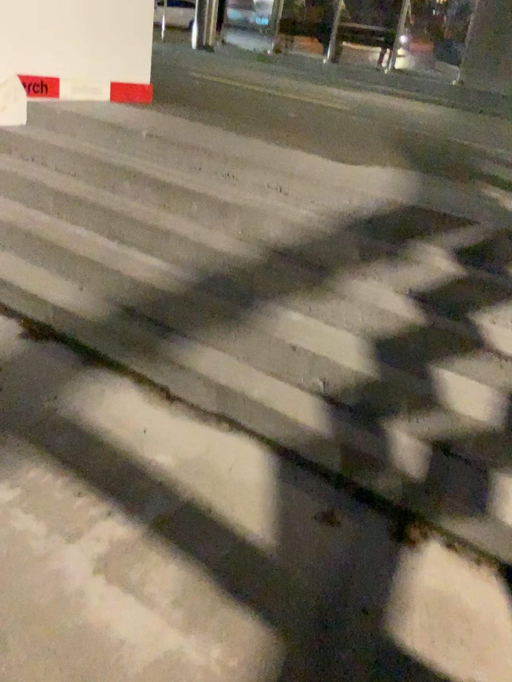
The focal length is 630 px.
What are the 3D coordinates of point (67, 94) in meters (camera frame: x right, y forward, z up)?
(-1.38, 4.63, 1.80)

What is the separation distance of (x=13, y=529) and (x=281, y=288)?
1560mm

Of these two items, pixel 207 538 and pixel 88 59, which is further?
pixel 88 59

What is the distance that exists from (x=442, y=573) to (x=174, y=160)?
2.79 meters

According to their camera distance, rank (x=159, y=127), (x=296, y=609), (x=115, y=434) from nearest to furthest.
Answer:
(x=296, y=609) → (x=115, y=434) → (x=159, y=127)

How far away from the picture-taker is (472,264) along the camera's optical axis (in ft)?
9.25

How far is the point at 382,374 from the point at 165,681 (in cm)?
139

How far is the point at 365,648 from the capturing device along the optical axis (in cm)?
172

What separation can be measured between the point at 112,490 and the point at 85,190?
2.13 m

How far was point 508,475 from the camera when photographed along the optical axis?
218 cm

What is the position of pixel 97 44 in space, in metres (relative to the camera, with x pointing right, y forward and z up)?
(-1.19, 4.76, 2.23)

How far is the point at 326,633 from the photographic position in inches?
68.6

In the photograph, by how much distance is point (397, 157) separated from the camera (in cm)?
468

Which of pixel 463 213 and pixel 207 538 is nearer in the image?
pixel 207 538

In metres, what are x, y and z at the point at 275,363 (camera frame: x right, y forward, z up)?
(0.08, 2.66, -0.09)

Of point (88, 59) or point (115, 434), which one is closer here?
point (115, 434)

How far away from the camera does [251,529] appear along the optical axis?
6.84 ft

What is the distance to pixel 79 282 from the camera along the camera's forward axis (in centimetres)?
326

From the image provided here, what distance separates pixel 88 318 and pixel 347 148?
2521 millimetres

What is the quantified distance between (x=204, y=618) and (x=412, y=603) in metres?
0.63

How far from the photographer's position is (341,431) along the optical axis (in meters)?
2.38

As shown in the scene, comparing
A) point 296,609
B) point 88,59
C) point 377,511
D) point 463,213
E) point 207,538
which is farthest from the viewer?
point 88,59

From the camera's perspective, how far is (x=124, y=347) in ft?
9.40
